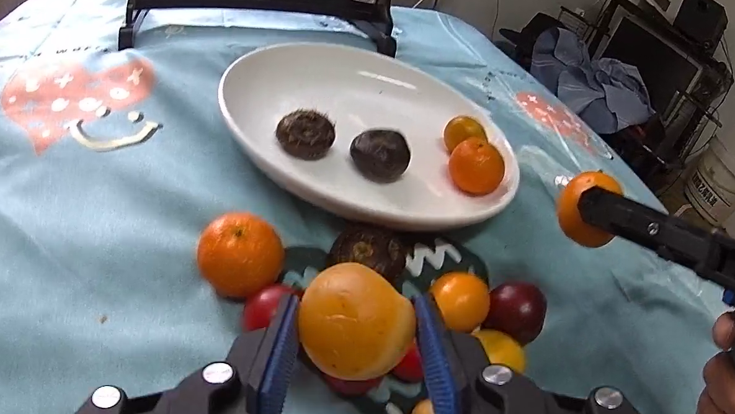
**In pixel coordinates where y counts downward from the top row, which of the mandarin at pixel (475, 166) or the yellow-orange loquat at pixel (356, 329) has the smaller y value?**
The mandarin.

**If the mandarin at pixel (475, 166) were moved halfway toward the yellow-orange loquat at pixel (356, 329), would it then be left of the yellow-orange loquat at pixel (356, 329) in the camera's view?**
No.

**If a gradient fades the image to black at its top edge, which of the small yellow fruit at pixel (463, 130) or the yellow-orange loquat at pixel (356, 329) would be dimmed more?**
The small yellow fruit.

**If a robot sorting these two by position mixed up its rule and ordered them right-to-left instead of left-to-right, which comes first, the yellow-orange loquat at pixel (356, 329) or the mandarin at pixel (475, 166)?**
The mandarin.

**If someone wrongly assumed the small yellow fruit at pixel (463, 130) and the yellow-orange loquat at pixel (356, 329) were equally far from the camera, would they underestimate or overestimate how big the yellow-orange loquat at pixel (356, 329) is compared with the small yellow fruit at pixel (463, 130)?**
Overestimate.

